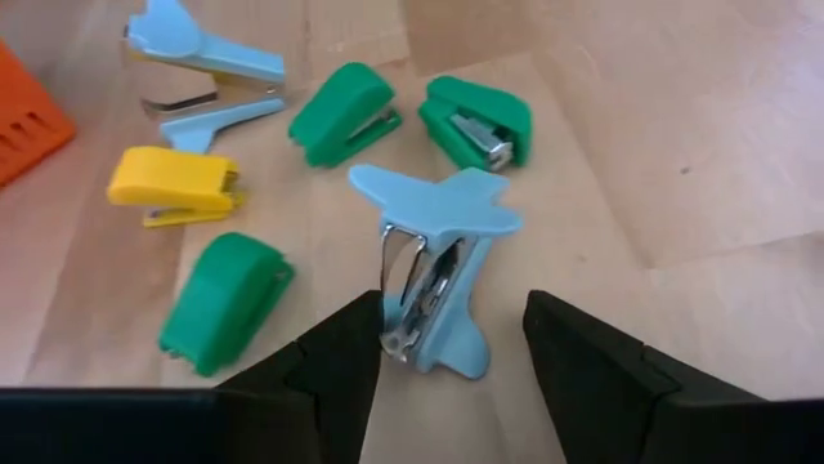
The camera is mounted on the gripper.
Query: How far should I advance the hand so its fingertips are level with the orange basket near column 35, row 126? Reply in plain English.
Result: About 8.1 cm along the axis.
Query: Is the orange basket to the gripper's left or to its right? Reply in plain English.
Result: Left.
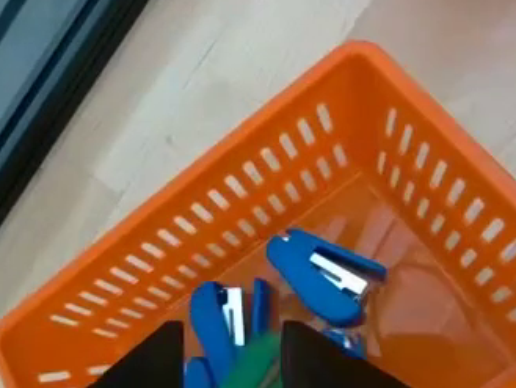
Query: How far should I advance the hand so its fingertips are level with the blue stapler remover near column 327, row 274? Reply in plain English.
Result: About 6.4 cm along the axis.
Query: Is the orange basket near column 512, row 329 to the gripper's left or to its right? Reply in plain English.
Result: Right.
